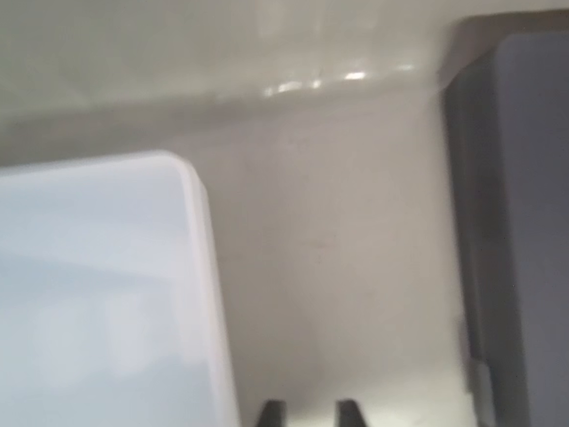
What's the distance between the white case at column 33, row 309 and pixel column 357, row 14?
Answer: Approx. 10.8 cm
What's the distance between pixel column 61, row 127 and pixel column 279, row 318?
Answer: Approx. 7.9 cm
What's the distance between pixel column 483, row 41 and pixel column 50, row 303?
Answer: Approx. 13.9 cm
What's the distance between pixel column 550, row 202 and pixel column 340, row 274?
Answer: Approx. 6.8 cm
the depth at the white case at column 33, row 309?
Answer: Approx. 9.3 cm
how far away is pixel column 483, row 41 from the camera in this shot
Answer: Approx. 9.2 cm
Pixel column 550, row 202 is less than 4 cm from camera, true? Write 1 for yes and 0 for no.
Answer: 0
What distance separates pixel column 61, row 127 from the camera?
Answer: Approx. 9.5 cm
